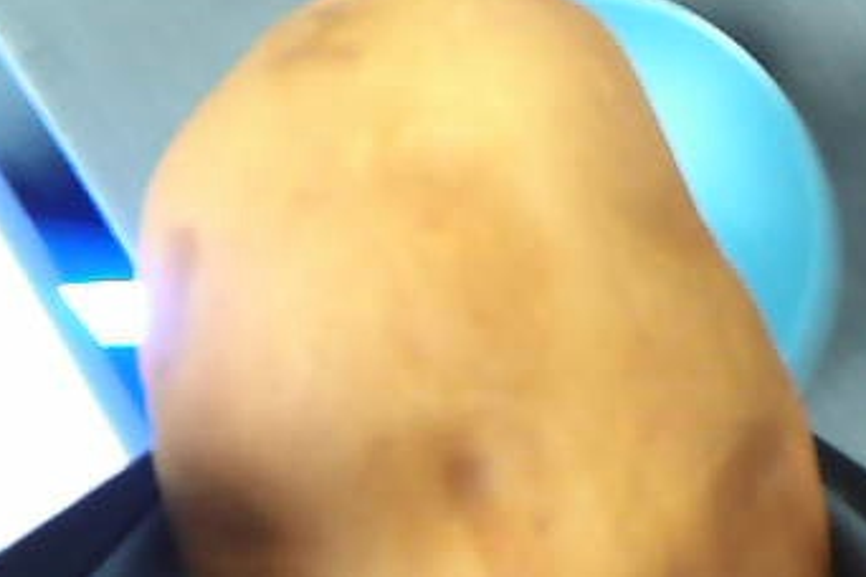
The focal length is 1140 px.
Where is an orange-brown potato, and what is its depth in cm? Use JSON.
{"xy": [489, 482], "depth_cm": 8.2}
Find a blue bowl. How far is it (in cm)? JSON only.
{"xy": [743, 150], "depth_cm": 28.4}
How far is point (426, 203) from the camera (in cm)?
8.9
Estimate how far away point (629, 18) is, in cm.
26.7
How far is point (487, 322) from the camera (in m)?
0.085
